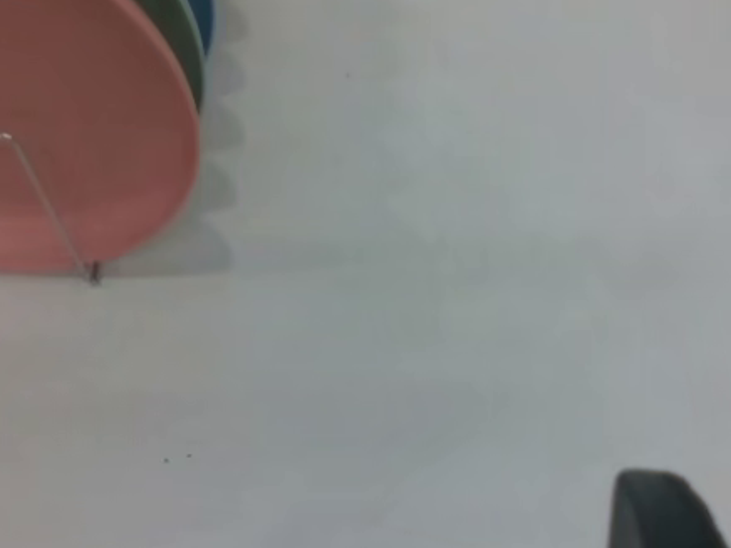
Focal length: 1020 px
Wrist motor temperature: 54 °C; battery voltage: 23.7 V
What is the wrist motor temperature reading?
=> The wrist motor temperature is 54 °C.
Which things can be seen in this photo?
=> Colored plates, a metal wire, a pale surface, a dark gripper tip
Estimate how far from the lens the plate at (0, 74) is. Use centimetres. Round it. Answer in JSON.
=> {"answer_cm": 41}
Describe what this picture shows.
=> Red, green and blue plates stand together with a thin metal wire in front of them at the upper left of a pale surface, and a dark gripper tip shows at the lower right.
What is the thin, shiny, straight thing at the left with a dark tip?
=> A metal wire, likely part of a rack
